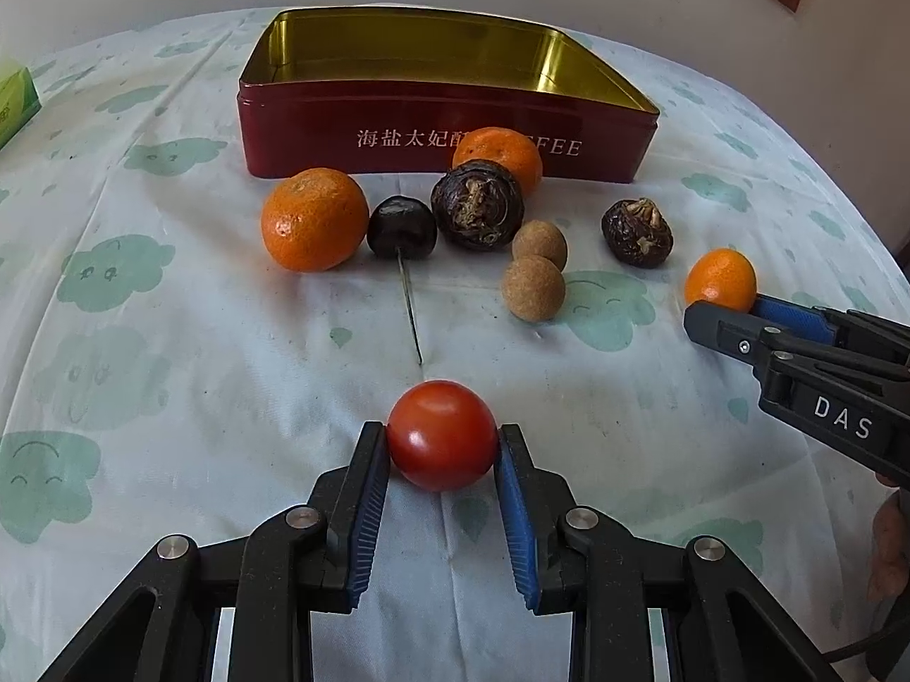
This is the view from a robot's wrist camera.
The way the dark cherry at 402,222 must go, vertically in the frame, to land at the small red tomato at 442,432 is down.
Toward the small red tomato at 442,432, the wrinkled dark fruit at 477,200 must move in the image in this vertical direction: down.
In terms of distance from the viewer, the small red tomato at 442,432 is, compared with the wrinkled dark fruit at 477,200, closer.
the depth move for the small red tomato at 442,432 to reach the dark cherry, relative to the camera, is farther
